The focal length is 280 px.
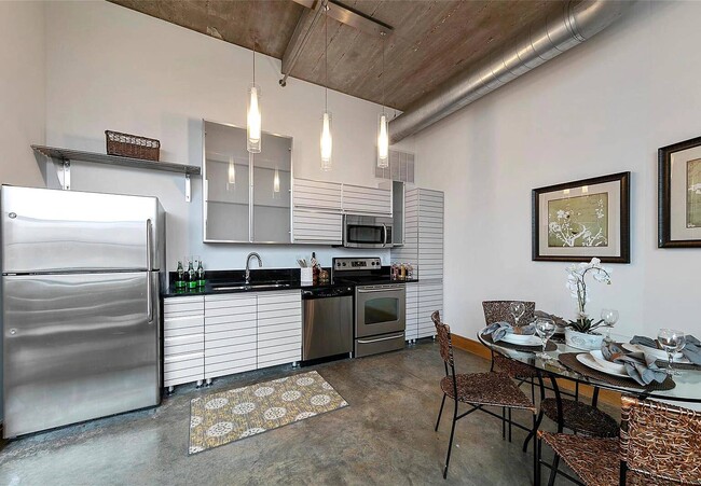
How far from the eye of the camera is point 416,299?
396 cm

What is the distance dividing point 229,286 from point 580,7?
4.10 metres

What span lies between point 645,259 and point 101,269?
169 inches

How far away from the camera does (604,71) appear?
246 cm

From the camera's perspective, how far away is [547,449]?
1.89 m

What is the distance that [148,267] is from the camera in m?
2.25

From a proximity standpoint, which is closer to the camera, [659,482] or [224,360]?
[659,482]

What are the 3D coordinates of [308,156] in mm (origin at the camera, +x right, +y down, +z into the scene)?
(-588, -1221, 3893)

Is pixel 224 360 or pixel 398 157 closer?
pixel 224 360

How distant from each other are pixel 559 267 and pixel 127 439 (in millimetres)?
3970

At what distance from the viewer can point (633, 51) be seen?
2.28m

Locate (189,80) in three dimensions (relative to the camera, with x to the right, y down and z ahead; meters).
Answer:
(-1.87, -1.89, 3.19)

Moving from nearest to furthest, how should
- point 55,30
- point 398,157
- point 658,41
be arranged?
point 658,41 < point 55,30 < point 398,157

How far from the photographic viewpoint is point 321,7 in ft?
8.10

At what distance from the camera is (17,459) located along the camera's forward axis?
5.82ft

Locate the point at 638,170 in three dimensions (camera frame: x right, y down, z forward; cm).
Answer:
(237, -59, 226)

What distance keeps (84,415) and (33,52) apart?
3.08 metres

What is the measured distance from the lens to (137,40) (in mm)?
2941

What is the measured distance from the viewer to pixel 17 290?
1914mm

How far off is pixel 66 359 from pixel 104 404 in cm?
45

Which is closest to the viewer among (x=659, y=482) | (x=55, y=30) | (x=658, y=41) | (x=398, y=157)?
(x=659, y=482)

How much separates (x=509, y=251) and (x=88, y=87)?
4.82m

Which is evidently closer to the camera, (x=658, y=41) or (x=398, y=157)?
(x=658, y=41)
